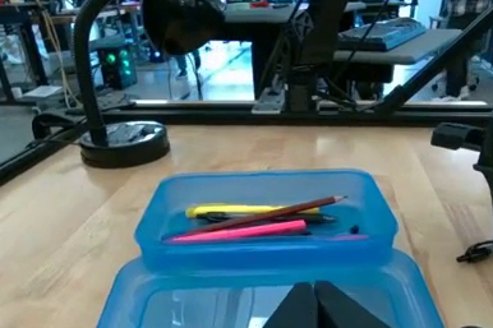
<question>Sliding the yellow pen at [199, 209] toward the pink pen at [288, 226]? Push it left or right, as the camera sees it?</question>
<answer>Right</answer>
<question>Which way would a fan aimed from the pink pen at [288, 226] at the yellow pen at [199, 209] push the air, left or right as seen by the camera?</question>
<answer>Left</answer>
